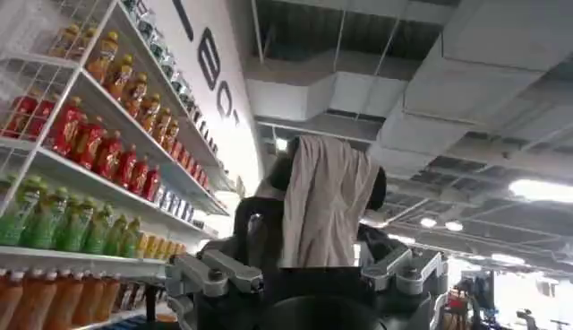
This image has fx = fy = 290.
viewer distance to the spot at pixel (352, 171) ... 55.2 cm
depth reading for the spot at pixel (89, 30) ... 74.1 cm
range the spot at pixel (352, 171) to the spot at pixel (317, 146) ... 8.2 cm
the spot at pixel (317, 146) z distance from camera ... 54.4 cm
